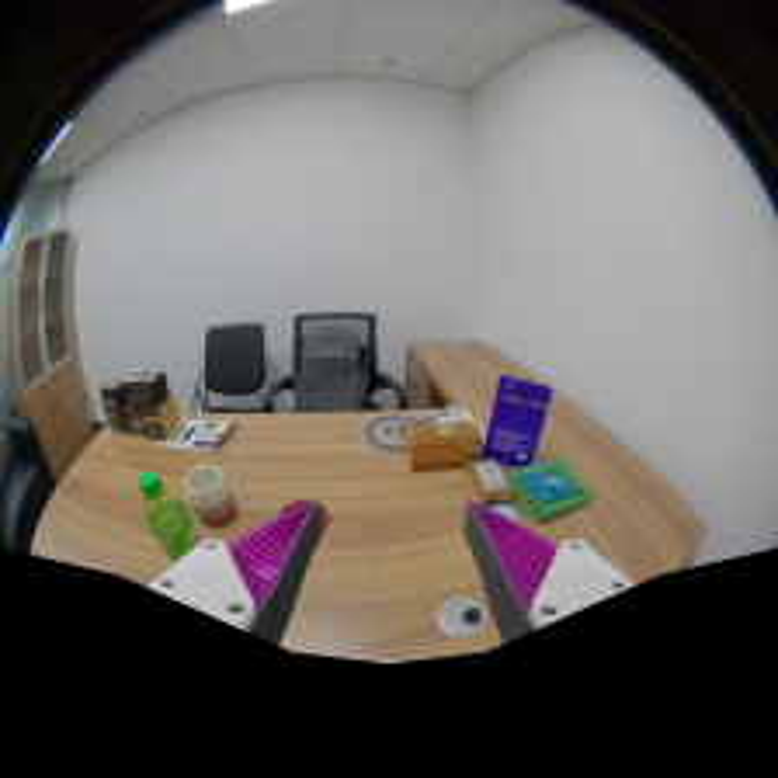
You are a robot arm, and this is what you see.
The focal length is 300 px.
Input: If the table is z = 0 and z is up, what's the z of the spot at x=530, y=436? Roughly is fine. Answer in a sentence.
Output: It's 8cm up.
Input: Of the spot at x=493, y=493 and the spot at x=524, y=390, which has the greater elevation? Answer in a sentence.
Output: It's the spot at x=524, y=390.
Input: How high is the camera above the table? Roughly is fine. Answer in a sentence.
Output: The camera is at 40cm.
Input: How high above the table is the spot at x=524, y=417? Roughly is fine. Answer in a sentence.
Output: It's 12cm up.
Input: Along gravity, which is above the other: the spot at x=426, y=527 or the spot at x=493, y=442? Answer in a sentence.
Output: It's the spot at x=493, y=442.
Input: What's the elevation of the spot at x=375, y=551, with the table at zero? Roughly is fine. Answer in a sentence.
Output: It's 0cm up.
